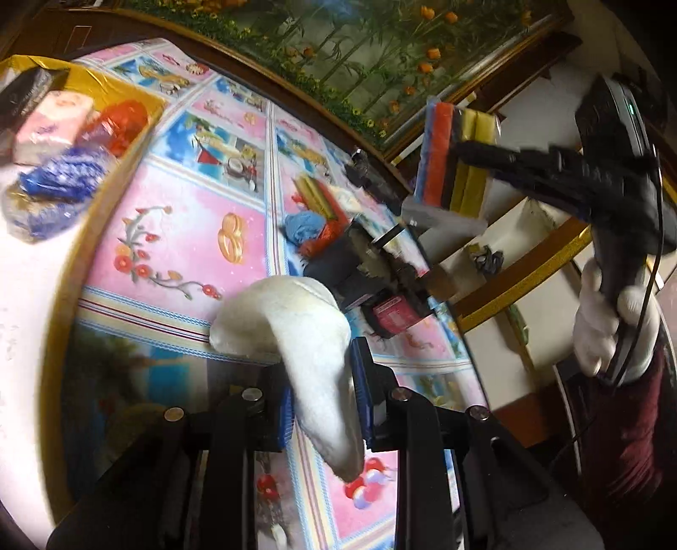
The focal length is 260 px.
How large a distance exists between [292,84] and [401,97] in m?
0.630

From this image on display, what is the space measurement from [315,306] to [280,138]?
0.383 metres

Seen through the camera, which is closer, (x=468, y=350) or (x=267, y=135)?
(x=267, y=135)

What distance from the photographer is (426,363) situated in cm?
30.0

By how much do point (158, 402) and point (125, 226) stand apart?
108 millimetres

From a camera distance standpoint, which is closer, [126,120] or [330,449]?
[330,449]

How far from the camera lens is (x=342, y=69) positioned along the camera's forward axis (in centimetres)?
102.6

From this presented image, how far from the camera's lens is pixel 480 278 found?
1.274 metres

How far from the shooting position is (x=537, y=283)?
3.354 feet

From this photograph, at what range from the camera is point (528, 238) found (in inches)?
44.93

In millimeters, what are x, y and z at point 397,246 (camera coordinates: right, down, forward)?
(135, -59, 475)

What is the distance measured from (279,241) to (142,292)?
13.5 centimetres

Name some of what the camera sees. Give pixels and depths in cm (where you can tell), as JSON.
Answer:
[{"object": "blue cloth", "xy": [302, 226], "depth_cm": 23.6}, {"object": "blue tissue pack", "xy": [63, 186]}]

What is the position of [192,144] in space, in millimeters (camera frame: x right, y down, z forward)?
(-138, -139, 220)

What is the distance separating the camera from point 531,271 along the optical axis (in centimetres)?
104.3

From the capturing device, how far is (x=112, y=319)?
97mm

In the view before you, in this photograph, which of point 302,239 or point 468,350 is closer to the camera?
point 302,239

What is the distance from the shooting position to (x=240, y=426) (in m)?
0.062
